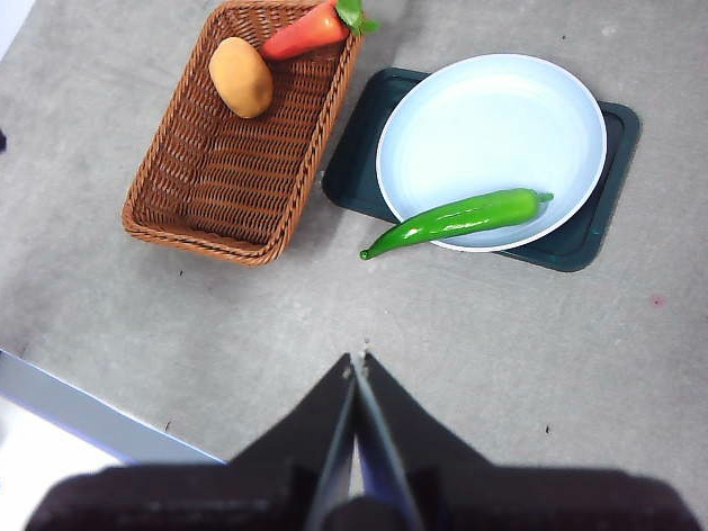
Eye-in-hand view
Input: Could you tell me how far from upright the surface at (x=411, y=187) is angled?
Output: 70 deg.
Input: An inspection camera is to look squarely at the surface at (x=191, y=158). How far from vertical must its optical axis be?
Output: 81 deg.
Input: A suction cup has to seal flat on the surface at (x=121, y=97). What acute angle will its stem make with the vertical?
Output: 0 deg.
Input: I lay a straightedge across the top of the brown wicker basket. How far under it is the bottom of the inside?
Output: 6.1 centimetres.
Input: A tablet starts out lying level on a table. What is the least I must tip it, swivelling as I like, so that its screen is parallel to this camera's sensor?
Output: 25 deg.
